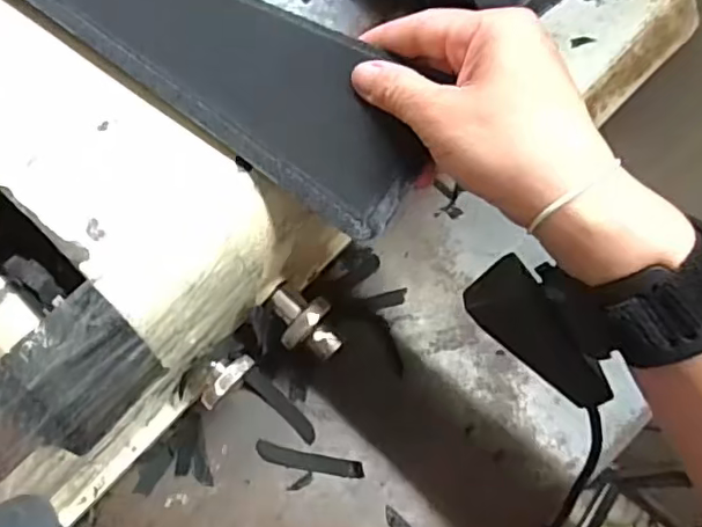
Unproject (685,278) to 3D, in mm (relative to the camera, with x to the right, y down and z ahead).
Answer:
(114, 5, 249)

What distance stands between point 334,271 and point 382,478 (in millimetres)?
131

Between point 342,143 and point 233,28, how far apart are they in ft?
0.257

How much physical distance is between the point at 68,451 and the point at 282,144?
0.170m

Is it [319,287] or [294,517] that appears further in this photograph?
[319,287]

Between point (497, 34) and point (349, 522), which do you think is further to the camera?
point (349, 522)

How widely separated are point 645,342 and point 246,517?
23.9 cm

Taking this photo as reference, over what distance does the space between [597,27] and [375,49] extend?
0.293m

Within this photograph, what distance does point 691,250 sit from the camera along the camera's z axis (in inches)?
9.90

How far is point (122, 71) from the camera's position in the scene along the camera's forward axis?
0.297 metres

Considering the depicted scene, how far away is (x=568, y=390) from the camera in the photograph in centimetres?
31.0

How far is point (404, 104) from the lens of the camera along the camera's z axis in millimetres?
280

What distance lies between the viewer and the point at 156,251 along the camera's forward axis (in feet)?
0.941

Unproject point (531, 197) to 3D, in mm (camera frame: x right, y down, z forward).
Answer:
(65, -25, 255)

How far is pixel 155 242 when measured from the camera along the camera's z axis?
0.941 feet

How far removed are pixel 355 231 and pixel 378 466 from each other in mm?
173

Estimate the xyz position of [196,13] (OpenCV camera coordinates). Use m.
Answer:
(-0.076, -0.123, 0.309)

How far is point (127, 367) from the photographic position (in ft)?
0.936

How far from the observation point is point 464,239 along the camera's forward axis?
460 mm

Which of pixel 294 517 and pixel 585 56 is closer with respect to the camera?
pixel 294 517

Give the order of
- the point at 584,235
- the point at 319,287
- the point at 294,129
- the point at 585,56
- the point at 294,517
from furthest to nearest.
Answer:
1. the point at 585,56
2. the point at 319,287
3. the point at 294,517
4. the point at 294,129
5. the point at 584,235

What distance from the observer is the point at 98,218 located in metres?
0.278

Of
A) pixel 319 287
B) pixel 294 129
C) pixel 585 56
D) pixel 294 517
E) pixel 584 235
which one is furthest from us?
pixel 585 56
